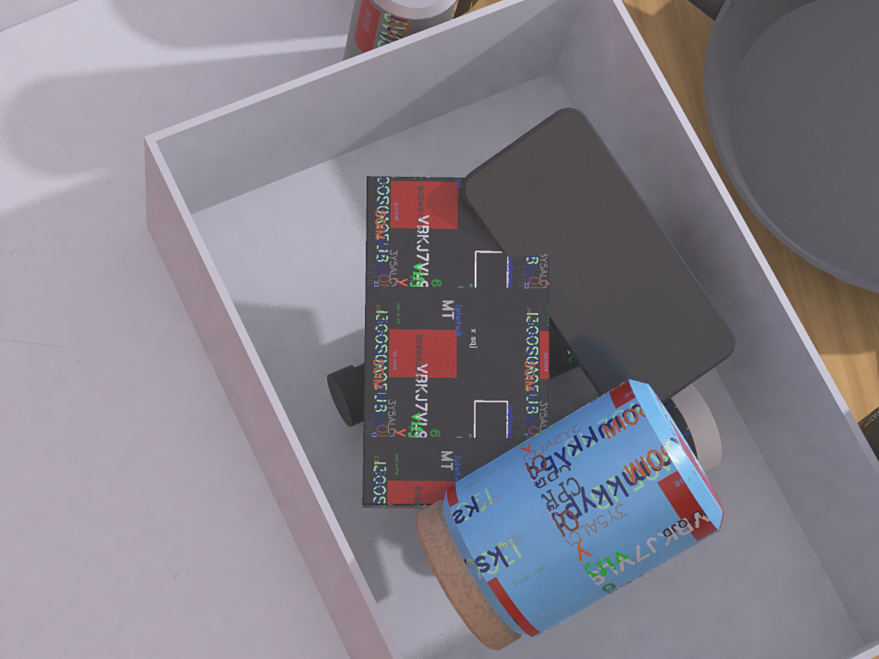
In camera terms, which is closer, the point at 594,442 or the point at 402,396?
the point at 594,442

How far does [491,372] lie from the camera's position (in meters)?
0.910

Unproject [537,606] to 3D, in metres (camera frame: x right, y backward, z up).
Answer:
(0.044, -0.832, -0.124)

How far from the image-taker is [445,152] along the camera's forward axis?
1.062m

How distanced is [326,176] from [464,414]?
0.205m

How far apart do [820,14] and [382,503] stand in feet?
1.445

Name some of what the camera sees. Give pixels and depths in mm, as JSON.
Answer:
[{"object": "jar", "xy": [568, 516], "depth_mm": 820}, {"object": "phone", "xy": [599, 258], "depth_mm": 921}]

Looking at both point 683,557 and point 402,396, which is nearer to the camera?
point 402,396

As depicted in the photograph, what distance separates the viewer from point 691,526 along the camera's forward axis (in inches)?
32.50

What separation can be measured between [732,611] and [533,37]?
0.332 m

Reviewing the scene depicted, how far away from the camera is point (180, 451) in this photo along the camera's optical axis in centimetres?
98.9

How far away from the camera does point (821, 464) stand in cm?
96.4

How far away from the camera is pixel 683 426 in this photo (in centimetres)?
97.2

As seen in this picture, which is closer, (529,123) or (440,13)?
(440,13)

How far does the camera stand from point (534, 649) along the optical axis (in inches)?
38.49

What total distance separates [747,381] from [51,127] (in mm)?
411

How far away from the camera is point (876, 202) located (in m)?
1.089

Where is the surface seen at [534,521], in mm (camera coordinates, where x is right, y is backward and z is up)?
(42, -823, -85)
